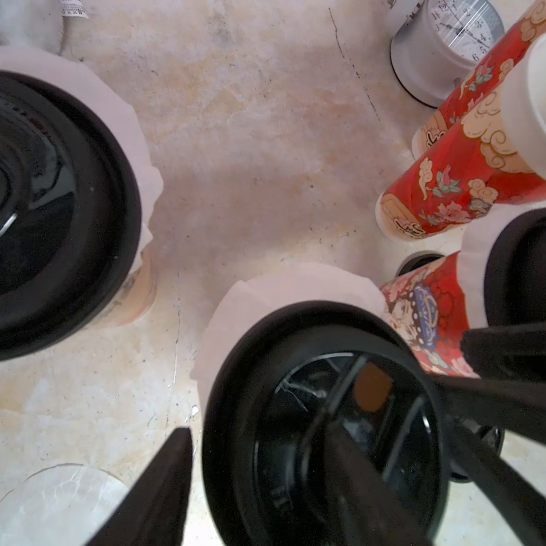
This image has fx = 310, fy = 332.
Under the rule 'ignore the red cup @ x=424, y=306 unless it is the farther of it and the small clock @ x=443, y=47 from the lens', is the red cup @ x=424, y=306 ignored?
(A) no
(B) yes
B
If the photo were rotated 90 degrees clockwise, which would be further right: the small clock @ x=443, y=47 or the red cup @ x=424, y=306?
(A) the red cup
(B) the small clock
B
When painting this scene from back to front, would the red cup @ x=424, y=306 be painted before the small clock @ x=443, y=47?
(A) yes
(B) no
B
